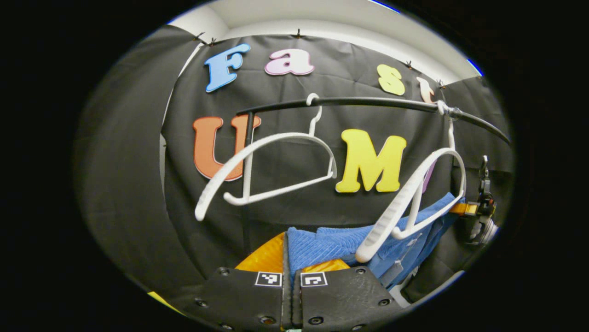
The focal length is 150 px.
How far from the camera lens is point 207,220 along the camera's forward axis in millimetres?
551

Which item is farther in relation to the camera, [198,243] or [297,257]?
[198,243]

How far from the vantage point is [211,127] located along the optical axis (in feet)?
1.641

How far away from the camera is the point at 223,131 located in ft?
1.694

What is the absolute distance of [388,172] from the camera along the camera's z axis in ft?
1.806

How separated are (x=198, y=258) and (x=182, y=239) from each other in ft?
0.558

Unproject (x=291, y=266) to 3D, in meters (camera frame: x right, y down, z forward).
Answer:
(-0.002, 0.073, 0.079)

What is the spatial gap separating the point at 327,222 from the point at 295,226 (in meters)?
0.135

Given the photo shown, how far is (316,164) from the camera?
21.79 inches

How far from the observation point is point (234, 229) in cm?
56.7

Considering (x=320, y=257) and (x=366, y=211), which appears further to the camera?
(x=366, y=211)

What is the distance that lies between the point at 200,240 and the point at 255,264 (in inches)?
29.58

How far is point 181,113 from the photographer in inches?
18.31

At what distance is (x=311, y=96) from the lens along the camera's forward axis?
0.232 meters

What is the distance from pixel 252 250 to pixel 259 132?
589mm

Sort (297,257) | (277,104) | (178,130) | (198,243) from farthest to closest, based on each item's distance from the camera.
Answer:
1. (198,243)
2. (178,130)
3. (277,104)
4. (297,257)

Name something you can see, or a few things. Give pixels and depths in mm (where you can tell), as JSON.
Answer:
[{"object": "blue garment", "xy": [331, 246], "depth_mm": 100}, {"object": "white hanger", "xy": [414, 198]}, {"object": "black rail", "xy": [368, 102], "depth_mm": 181}]

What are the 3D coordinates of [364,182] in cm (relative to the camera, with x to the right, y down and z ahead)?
(28.9, 5.8, 55.8)
